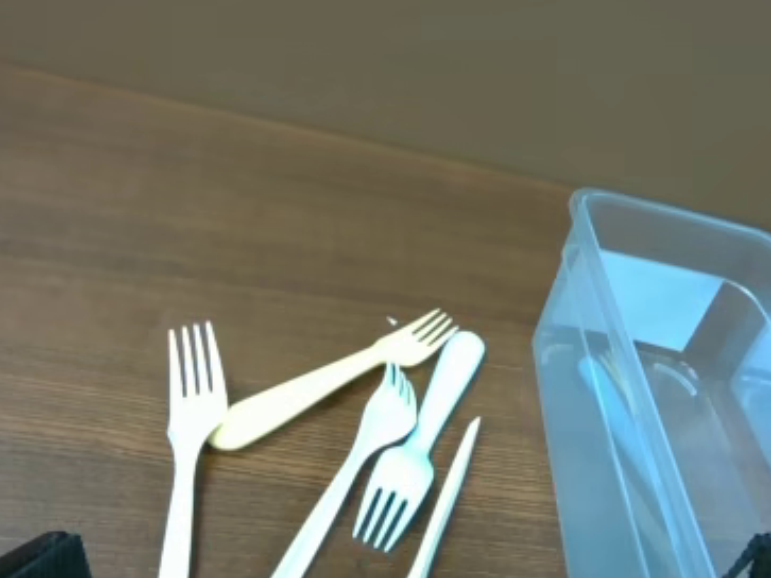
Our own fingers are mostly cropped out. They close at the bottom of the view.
The lateral shift required before the jaws line up with the white fork seen at (196,387) is 10.3 centimetres left.
Depth-wise, along the approach, the white fork seen at (196,387) lies in front of the fingers by 20.2 centimetres.
